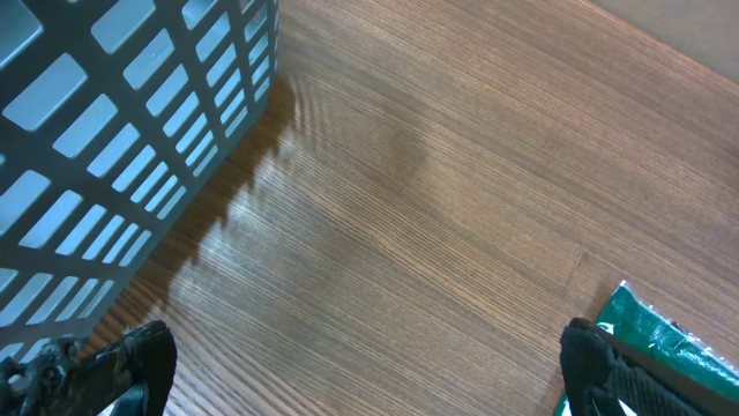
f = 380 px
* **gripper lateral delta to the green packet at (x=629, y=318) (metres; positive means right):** 0.220
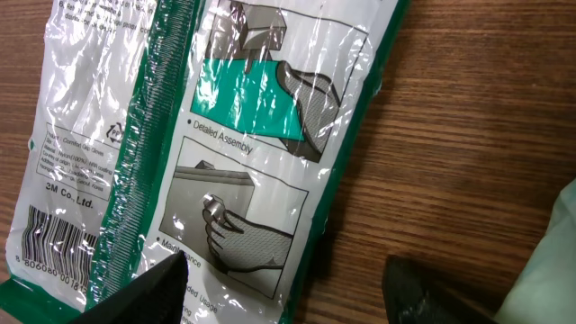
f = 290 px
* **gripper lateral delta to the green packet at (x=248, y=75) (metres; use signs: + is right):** -0.011
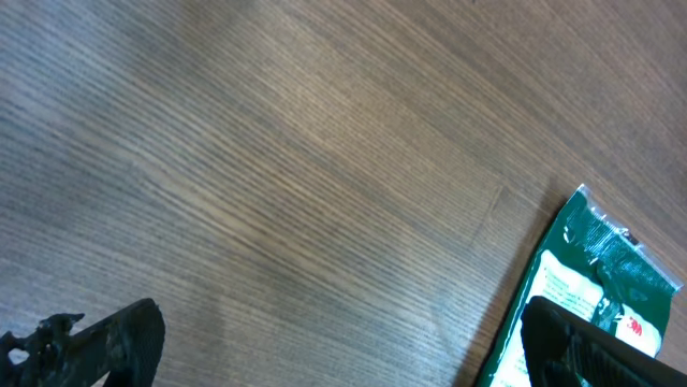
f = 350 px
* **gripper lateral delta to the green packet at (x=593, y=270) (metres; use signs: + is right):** 0.159
